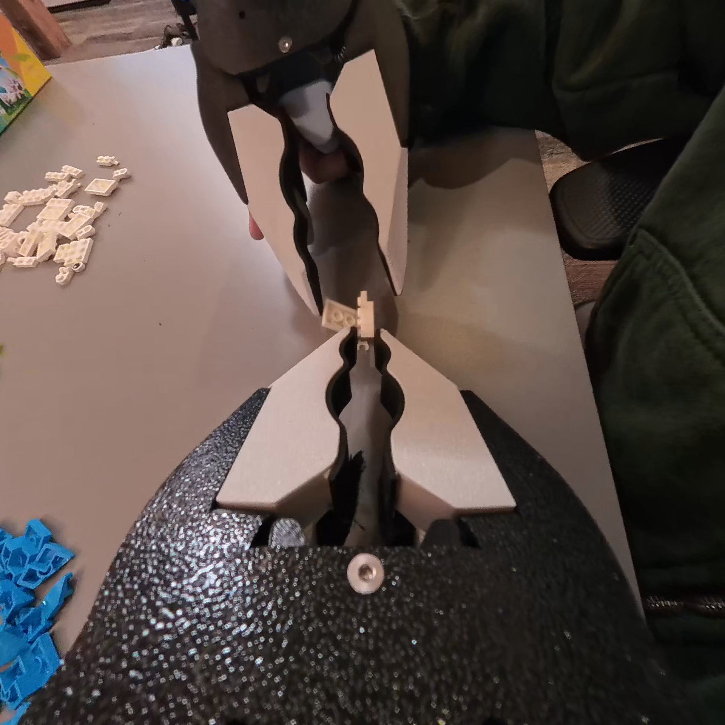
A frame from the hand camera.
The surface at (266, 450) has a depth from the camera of 3 inches.
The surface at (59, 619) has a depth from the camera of 5 inches.
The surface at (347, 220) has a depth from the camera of 8 inches.
